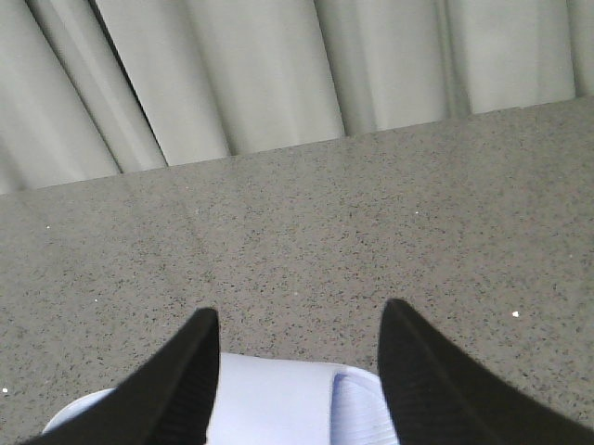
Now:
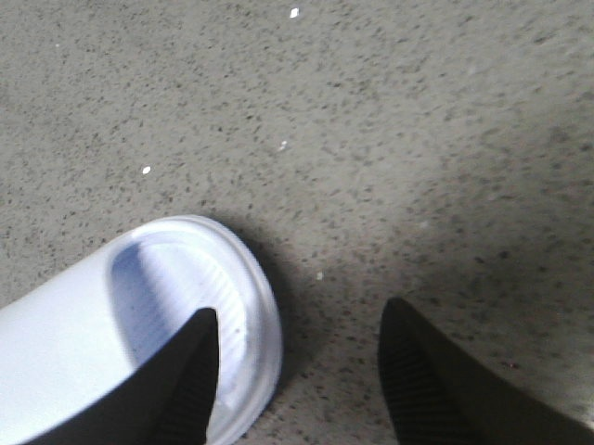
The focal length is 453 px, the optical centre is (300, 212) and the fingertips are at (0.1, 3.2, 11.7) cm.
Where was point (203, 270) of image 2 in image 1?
[381, 419]
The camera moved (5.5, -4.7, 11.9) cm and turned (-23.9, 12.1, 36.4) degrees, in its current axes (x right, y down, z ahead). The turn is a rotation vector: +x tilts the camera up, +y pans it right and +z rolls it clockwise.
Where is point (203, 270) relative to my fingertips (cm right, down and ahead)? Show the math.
In image 1: (381, 419)
Lens distortion: small
With the camera's turn undone = (381, 419) rotated by (23.9, -12.1, -36.4) degrees = (327, 175)
Disparity in x = 327 - 203 = 124 px
Pixels from centre = 327 - 300 = 27 px
Depth = (focal length * move right - pixels from centre * move ahead) / disparity = (453 * 5.5 - 27 * 11.9) / 124 = (2491.5 - 321.3) / 124 = 2170.2 / 124 = 17.5 cm
Right of the camera = (x - centre x) * depth / focal length = (203 - 300) * 17.5 / 453 = -3.7 cm
Down from the camera = (y - centre y) * depth / focal length = (270 - 212) * 17.5 / 453 = 2.2 cm
From the fingertips = (right, down, depth) - fingertips = (-3.7, 2.2, 17.5) - (0.1, 3.2, 11.7) = (-3.8, -1.0, 5.8) cm
Between the fingers? no
